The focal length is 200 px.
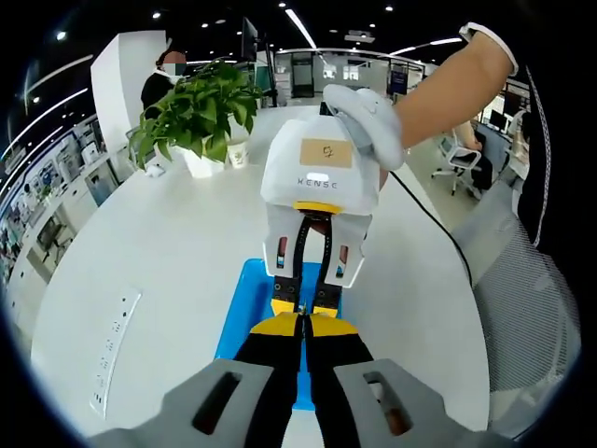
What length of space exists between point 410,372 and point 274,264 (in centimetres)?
21.4

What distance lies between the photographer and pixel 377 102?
82 millimetres

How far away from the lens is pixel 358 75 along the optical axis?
4276 millimetres

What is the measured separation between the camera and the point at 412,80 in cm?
361.9

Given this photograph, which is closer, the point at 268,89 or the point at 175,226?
the point at 175,226

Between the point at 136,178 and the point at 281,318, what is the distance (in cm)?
93.5

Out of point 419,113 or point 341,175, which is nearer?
point 341,175

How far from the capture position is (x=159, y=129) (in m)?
0.361

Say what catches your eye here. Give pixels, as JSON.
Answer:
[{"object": "tweezers", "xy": [304, 318]}]

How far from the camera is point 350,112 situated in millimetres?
91

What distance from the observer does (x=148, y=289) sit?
10.09 inches

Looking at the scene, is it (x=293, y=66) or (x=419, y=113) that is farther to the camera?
(x=293, y=66)

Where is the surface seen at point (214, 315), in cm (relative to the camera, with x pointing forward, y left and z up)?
(23.6, 12.3, -12.5)

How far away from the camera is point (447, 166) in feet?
6.697

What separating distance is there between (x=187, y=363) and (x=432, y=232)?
0.468 m

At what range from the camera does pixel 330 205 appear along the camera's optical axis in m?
0.099

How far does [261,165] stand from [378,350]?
0.539m

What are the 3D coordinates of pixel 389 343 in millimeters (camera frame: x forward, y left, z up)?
(196, -110, -148)
